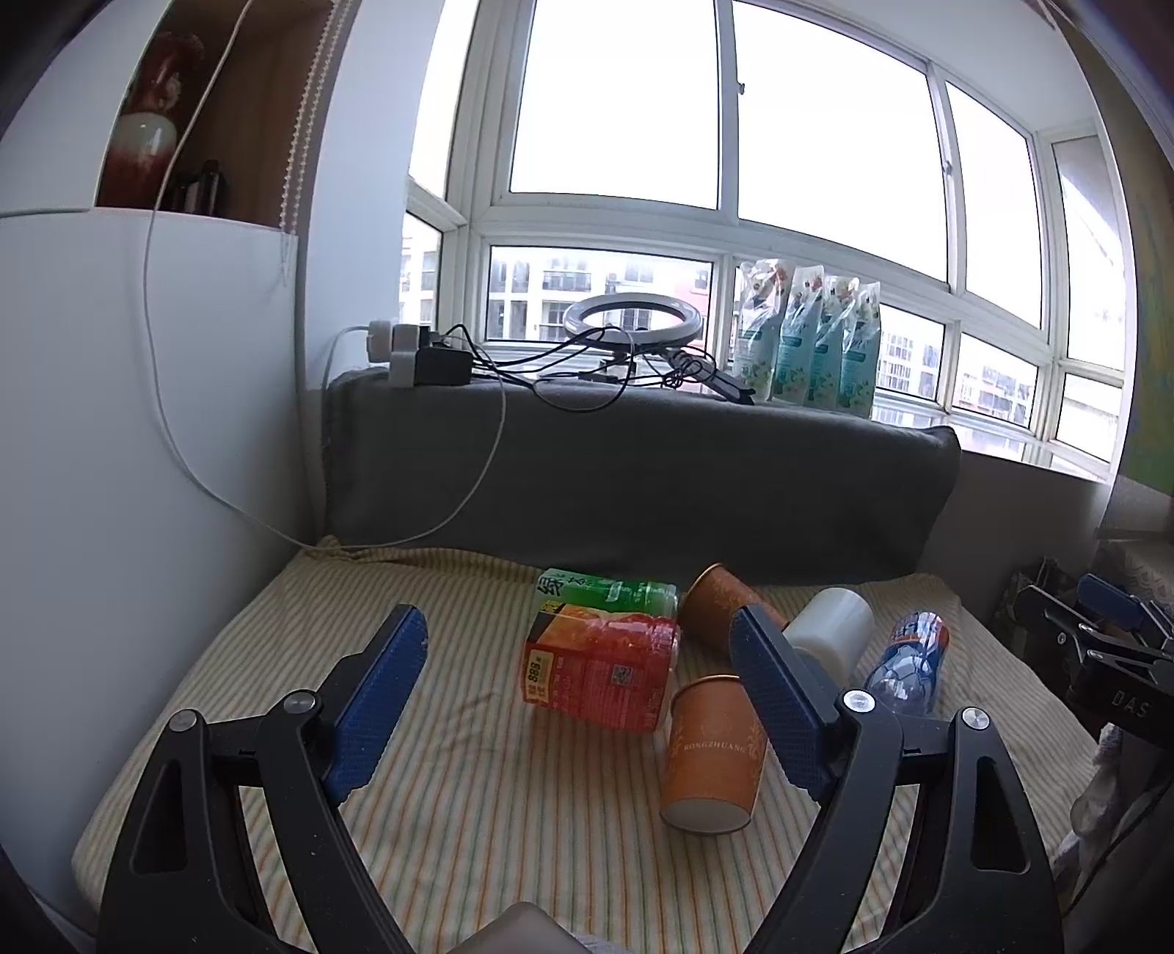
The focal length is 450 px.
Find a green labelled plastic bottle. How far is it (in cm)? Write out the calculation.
Location: (650, 597)
Edges: (536, 586), (677, 600)
Size in the image = sqrt((677 - 536)**2 + (600 - 586)**2) = 142 px
Real size ~ 11.4 cm
Depth = focal length * real size / size in the image = 450 * 11.4 / 142 = 36.1 cm
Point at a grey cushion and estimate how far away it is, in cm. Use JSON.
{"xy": [662, 485], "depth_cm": 48.9}
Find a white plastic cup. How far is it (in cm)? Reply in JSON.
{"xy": [833, 630], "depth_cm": 29.1}
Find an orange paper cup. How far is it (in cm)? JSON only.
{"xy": [715, 740], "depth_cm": 21.3}
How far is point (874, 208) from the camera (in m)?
1.00
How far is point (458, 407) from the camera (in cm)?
47.0
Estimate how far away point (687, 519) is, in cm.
50.1
